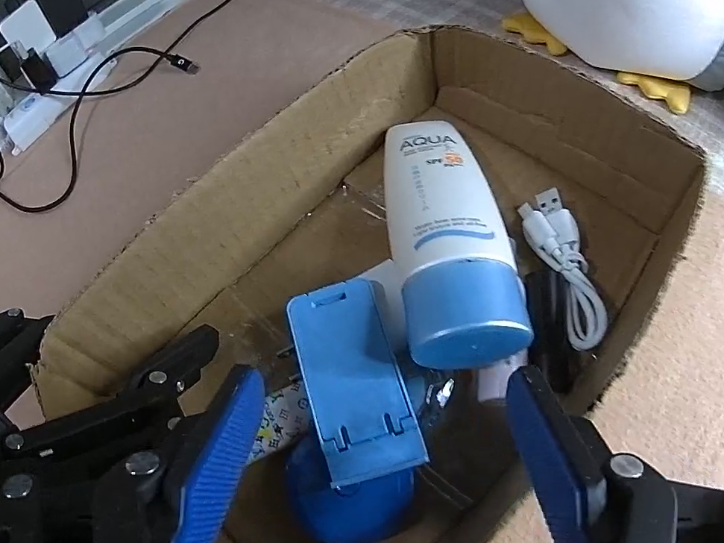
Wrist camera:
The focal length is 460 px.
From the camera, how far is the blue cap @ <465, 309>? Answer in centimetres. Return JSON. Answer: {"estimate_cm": 14.7}
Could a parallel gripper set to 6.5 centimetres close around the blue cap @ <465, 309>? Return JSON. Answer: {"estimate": true}
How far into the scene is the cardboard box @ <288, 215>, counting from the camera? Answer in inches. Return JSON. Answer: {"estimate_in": 9.0}
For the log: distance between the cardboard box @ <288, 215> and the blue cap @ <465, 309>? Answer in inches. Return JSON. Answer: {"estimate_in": 4.6}
